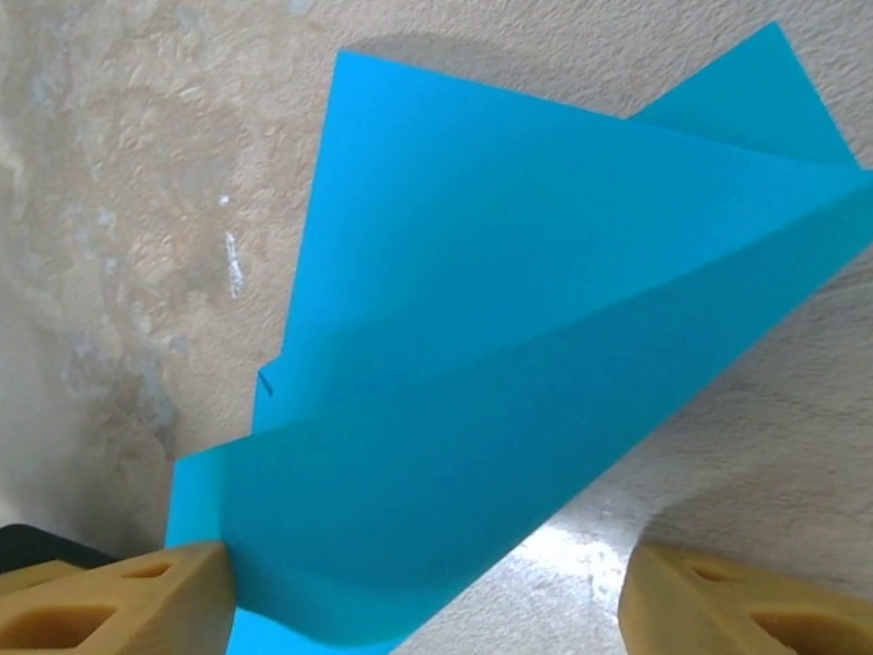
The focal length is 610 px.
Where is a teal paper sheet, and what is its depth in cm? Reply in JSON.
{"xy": [531, 273], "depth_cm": 8.6}
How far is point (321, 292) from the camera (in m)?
0.105
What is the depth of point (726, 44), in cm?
7.2
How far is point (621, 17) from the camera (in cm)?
7.6
